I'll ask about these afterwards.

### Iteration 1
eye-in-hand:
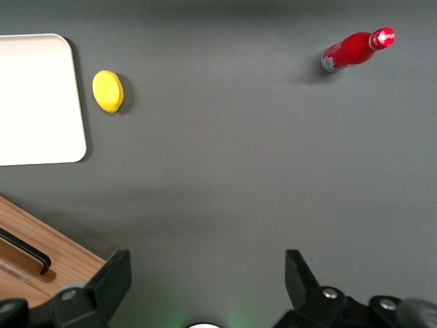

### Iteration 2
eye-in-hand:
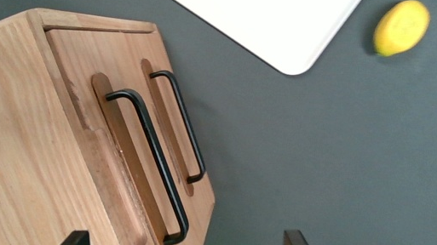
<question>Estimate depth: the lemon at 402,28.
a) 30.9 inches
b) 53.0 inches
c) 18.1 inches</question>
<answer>c)</answer>
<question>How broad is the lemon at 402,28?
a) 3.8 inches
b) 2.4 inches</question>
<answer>b)</answer>
